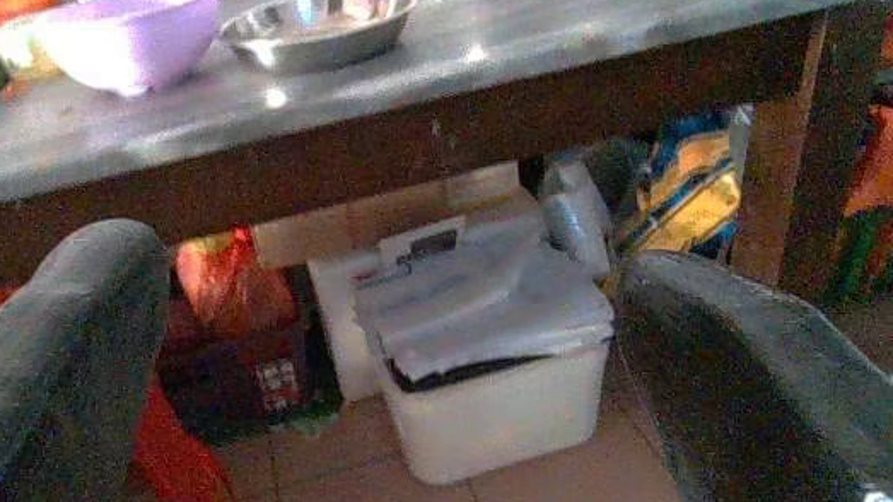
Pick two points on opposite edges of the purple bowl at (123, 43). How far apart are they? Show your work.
Physical span: about 12.5 cm
Edges: (55, 63), (217, 17)
Span in pixels = sqrt((217 - 55)^2 + (63 - 17)^2) = 168 px
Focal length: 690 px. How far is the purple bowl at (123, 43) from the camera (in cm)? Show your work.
Distance from the camera = focal length * physical span / span in pixels = 690 * 12.5 / 168 = 51.3 cm
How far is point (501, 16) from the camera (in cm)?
55.7
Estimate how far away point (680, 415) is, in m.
0.09
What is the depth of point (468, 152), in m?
0.53
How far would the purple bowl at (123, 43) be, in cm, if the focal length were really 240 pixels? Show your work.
Distance from the camera = focal length * physical span / span in pixels = 240 * 12.5 / 168 = 17.9 cm
